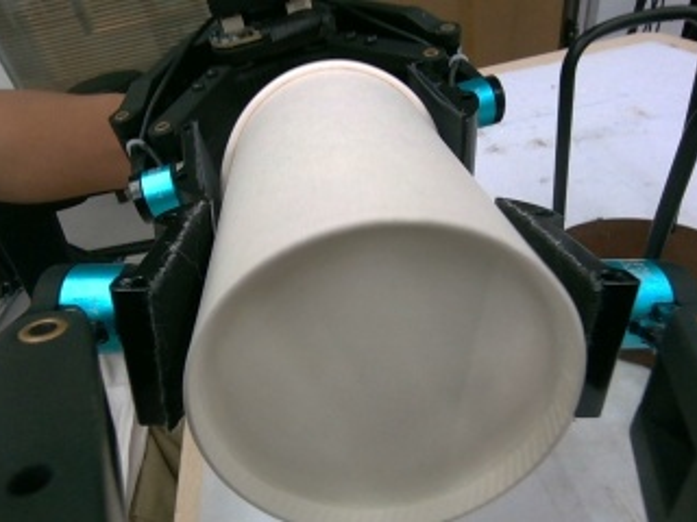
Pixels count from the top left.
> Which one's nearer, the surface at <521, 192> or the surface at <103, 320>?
surface at <103, 320>
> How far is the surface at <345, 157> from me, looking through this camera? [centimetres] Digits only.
7.6
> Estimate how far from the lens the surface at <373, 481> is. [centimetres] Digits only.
8.2
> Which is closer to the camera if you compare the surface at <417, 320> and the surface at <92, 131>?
surface at <417, 320>
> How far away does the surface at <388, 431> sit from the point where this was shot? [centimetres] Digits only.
7.8
